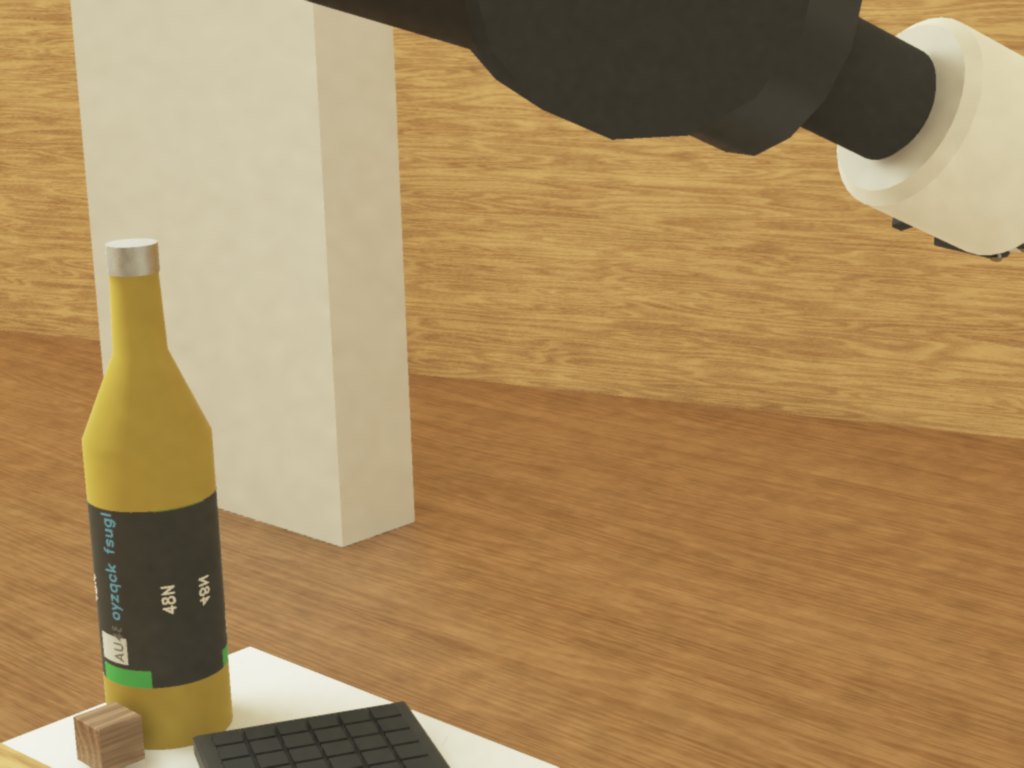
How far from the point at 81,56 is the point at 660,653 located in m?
1.68

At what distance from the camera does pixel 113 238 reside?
3558 millimetres

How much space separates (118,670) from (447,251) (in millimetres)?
3353

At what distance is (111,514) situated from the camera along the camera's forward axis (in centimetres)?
104.0

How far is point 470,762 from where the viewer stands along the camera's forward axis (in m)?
1.05

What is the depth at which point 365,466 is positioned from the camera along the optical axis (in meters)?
3.27

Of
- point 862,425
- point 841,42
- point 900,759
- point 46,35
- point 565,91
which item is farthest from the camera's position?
point 46,35

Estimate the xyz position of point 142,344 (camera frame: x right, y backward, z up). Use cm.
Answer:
(-21.3, -103.5, 2.3)

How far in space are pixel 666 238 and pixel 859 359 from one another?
20.48 inches

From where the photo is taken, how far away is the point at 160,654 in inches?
41.67

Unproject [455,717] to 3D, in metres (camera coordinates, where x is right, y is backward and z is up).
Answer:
(-0.080, -2.552, -0.475)

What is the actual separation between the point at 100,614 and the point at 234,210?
226.5 centimetres

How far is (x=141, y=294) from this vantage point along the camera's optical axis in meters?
1.03

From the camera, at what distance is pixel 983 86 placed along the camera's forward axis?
593 mm

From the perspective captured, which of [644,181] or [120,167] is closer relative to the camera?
[120,167]

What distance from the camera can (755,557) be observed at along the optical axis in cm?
315.3

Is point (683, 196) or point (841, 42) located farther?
point (683, 196)
